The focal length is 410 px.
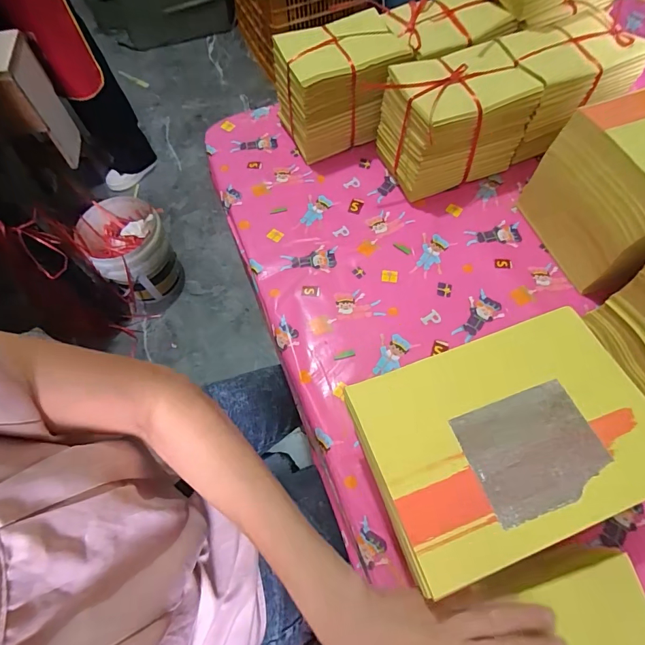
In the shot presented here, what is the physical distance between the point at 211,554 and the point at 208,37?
2.379 meters

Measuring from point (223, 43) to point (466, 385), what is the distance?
231.5 cm

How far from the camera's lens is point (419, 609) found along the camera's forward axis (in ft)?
1.008

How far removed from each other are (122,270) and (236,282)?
369 mm

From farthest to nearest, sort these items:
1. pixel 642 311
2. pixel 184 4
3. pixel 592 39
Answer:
1. pixel 184 4
2. pixel 592 39
3. pixel 642 311

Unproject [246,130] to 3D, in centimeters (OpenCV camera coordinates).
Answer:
(-12.6, -31.8, 67.8)

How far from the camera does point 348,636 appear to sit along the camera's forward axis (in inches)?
11.68

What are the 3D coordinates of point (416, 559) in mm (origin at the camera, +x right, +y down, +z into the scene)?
(67, 169, 291)

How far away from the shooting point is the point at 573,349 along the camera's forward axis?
0.358 metres

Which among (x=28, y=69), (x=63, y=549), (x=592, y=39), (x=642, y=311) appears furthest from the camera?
(x=28, y=69)

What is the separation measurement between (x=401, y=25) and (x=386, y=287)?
0.369m

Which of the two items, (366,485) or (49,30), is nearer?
(366,485)

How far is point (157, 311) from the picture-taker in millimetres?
1386

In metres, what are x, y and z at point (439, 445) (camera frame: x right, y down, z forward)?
(0.093, 0.098, 0.326)

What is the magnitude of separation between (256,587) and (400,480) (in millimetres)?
272

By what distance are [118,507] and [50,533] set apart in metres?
0.052

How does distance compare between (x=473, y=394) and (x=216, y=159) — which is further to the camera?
(x=216, y=159)

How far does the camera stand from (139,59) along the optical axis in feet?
7.178

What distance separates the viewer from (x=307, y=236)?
0.575 meters

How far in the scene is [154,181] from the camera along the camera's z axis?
170.4cm

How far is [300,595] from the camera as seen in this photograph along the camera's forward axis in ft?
1.011

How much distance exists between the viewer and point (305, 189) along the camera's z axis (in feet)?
1.994

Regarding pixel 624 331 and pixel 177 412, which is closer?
pixel 177 412
